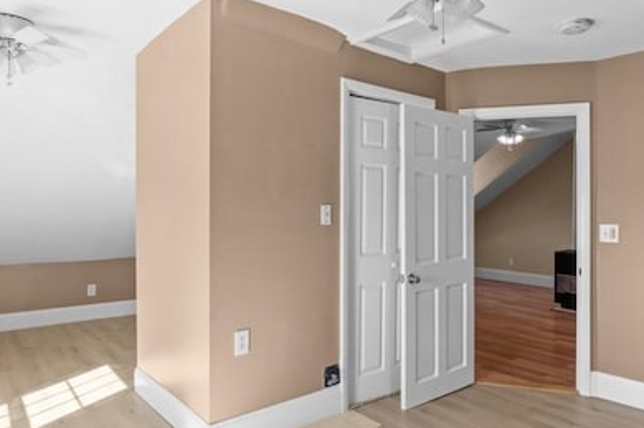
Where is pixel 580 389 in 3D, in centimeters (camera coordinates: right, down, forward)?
(190, 128, 350)

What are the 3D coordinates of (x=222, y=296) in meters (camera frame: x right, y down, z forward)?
(-0.54, 0.45, 2.75)

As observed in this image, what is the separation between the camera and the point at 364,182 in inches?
134

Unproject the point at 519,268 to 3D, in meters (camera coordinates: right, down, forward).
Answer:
(3.46, 0.95, 8.41)

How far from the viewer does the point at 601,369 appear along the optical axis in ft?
11.3

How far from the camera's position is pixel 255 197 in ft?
9.42

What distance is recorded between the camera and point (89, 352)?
188 inches

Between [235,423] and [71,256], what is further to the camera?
[71,256]

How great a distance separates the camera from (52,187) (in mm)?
4867

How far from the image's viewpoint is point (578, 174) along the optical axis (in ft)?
11.8

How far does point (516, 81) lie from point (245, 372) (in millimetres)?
2860

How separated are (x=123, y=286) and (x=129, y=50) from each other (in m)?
3.62

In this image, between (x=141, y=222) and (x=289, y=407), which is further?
(x=141, y=222)

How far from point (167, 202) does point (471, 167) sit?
2.23 m

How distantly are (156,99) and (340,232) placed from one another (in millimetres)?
1536

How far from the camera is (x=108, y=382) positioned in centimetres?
395

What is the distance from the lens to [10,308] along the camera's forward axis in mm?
5692

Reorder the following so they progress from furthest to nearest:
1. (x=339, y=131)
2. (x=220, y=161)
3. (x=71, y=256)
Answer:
(x=71, y=256) > (x=339, y=131) > (x=220, y=161)

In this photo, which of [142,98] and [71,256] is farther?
[71,256]

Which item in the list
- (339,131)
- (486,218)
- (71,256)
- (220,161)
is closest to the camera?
(220,161)

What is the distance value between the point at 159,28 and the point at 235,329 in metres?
1.95

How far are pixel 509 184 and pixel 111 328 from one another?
6674 millimetres

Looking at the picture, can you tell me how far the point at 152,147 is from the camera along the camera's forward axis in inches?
135
